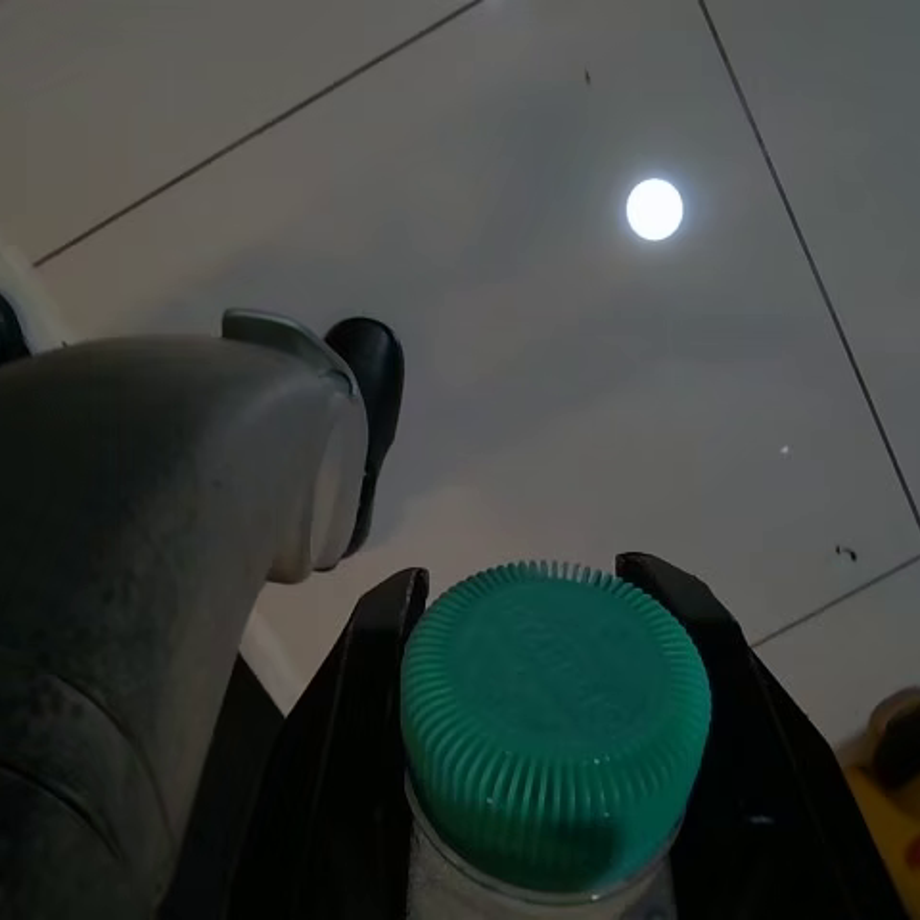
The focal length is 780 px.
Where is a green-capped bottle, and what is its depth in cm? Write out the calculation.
Location: (552, 721)
Edge pixels: (403, 740), (706, 740)
Size in pixels = 706 − 403 = 303 px
Actual size ≈ 2.6 cm
Distance from the camera = focal length × actual size ÷ size in pixels = 780 × 2.6 ÷ 303 = 6.7 cm
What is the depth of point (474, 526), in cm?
64.1
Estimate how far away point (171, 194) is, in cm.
58.4
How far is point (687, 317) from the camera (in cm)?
61.9
